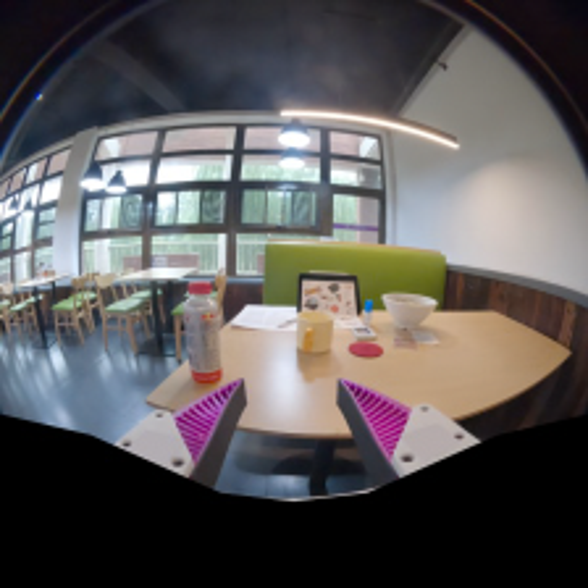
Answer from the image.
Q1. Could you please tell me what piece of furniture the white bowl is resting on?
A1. On the wooden table.

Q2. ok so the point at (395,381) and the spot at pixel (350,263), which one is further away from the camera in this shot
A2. The spot at pixel (350,263)

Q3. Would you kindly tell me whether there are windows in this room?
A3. Yes, there are.

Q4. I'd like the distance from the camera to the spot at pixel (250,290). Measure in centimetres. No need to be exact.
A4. 299 cm

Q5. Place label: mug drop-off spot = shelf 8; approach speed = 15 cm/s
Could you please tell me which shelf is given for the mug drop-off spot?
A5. The mug drop-off spot is shelf 8.

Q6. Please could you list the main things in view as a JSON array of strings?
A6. ["bottle with a red cap", "yellow mug", "white bowl", "red round coaster", "papers", "dark-framed picture panel", "small blue and white item", "wooden table", "green bench seat", "chairs", "hanging lamps", "windows", "gripper fingers"]

